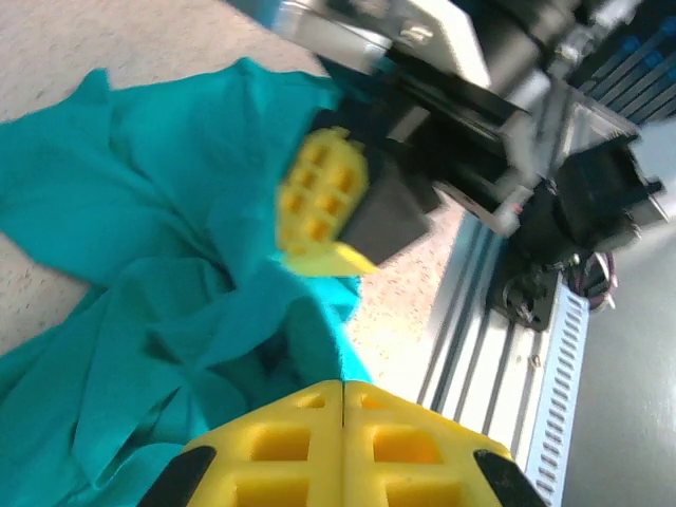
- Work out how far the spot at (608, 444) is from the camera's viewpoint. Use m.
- 0.39 meters
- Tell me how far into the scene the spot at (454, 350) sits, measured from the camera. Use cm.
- 39 centimeters
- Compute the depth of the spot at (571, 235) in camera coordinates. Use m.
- 0.38 meters
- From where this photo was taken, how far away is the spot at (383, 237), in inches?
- 7 inches
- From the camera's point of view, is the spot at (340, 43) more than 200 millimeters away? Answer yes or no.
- No
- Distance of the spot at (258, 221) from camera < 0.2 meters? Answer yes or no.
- No
